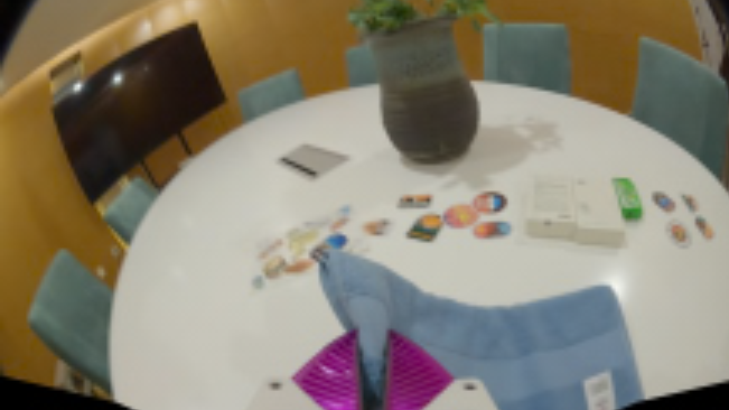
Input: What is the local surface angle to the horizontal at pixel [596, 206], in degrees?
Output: 1
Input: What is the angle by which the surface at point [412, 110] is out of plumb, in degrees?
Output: 12
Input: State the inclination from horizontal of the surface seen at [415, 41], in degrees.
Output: 81
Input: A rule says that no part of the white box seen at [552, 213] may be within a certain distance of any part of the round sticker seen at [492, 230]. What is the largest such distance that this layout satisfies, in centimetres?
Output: 3
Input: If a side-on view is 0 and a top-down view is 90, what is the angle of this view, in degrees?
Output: 31
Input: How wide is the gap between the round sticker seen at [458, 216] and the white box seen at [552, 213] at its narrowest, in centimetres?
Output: 8
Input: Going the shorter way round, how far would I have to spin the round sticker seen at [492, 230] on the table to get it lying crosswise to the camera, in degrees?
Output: 10
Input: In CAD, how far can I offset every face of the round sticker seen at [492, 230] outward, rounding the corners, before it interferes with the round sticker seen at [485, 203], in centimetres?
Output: 3
